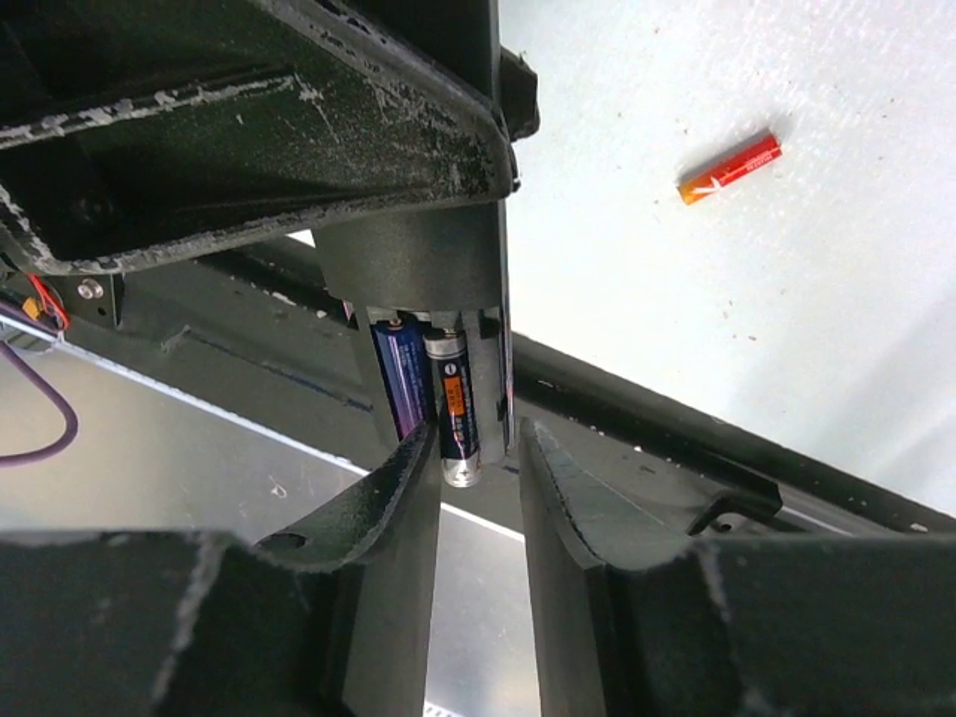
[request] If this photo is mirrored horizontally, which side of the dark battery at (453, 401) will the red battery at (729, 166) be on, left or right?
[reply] left
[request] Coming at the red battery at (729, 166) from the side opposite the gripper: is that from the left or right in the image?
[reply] right
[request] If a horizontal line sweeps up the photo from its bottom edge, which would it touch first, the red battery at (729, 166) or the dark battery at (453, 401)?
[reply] the dark battery
